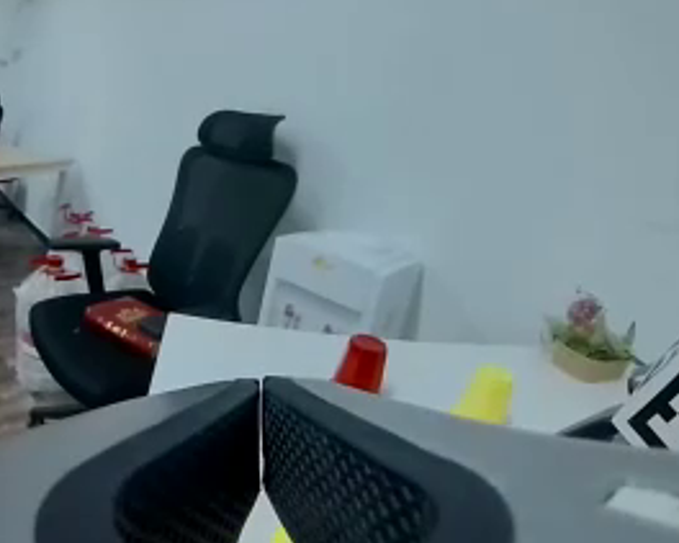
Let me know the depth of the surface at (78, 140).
204.9 centimeters

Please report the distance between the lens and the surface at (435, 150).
104.7 centimeters

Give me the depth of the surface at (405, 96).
106.2 centimeters

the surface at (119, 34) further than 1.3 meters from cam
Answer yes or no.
yes

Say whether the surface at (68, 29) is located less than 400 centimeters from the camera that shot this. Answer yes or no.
yes

